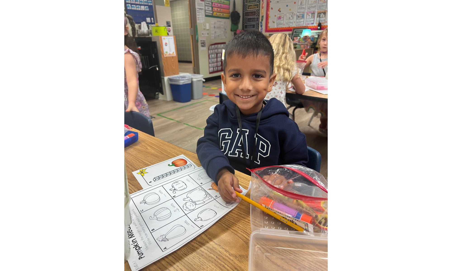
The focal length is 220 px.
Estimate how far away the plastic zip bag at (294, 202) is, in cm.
45.4
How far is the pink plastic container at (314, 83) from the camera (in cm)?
183.9
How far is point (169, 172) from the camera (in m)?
0.600
